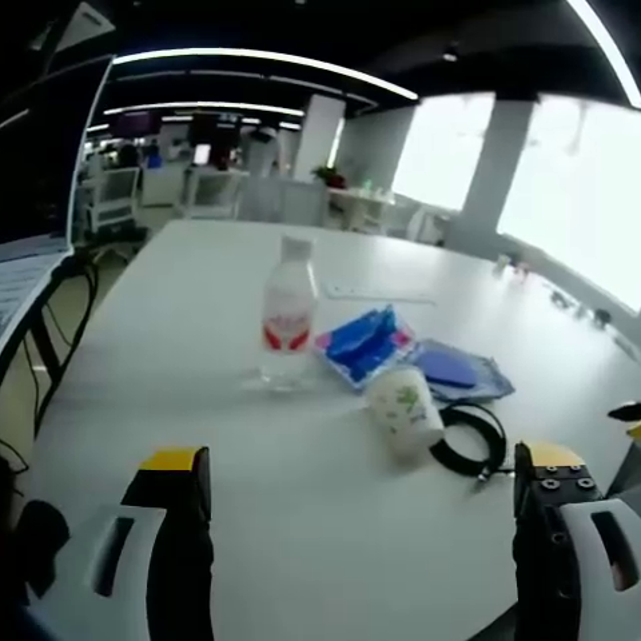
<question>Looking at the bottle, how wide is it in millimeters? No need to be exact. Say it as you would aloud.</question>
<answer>Forty-nine millimetres</answer>
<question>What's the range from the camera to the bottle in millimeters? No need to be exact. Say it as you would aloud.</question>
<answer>Two hundred sixty-four millimetres</answer>
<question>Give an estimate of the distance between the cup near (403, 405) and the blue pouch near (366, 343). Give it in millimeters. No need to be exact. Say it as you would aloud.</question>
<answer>One hundred twenty-eight millimetres</answer>
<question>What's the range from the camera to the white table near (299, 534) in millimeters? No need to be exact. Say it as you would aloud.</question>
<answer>One hundred eighty-four millimetres</answer>
